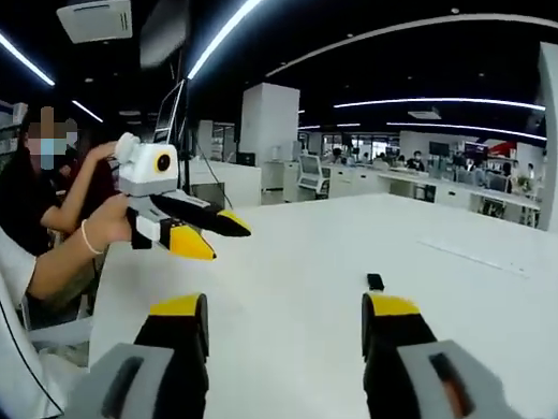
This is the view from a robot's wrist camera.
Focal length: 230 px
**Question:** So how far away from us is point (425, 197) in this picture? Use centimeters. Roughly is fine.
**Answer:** Roughly 240 cm.

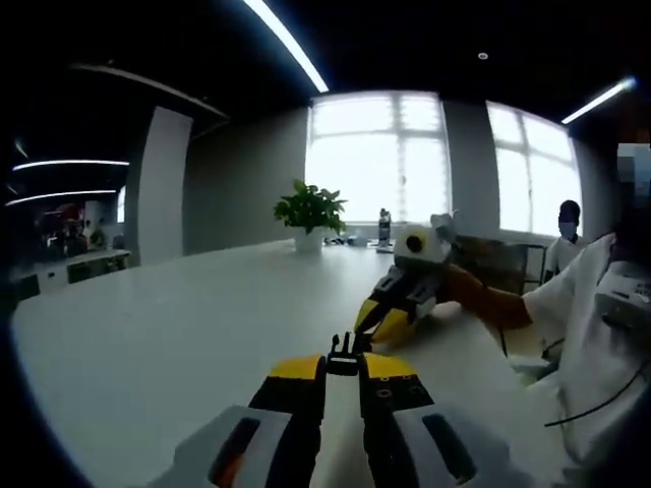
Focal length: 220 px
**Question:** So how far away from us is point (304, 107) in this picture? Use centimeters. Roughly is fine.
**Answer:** Roughly 235 cm.

